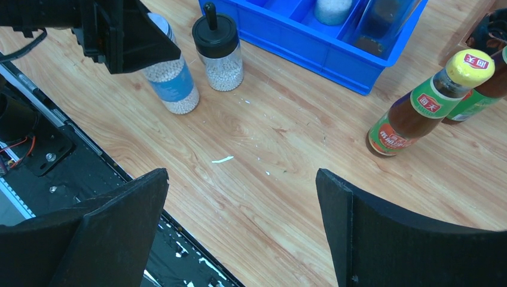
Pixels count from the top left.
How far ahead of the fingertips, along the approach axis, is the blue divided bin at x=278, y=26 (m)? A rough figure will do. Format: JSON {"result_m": 0.31}
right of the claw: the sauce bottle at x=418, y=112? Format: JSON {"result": true}
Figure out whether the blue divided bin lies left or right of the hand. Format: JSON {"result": "right"}
